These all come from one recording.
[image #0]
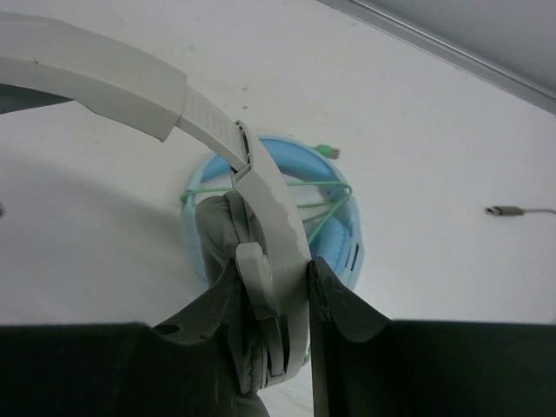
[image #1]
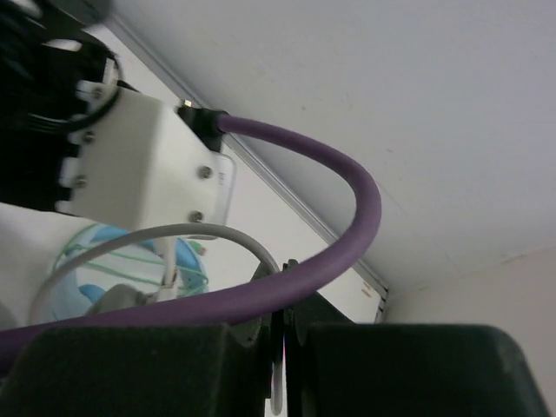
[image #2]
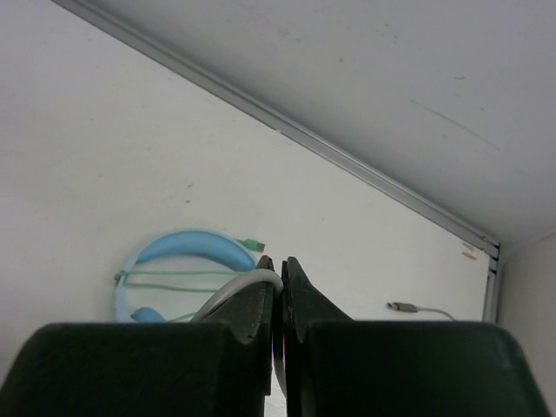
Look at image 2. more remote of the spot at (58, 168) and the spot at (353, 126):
The spot at (353, 126).
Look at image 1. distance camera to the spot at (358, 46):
54.6cm.
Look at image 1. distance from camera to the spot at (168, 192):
14.4cm.
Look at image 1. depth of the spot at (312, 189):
77.0cm.
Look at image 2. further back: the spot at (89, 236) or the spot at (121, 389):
The spot at (89, 236).
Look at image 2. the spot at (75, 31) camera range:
58.5cm.
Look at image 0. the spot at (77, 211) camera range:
38.3cm.
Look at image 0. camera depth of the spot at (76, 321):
35.9cm.
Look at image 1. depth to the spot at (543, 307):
56.6cm.
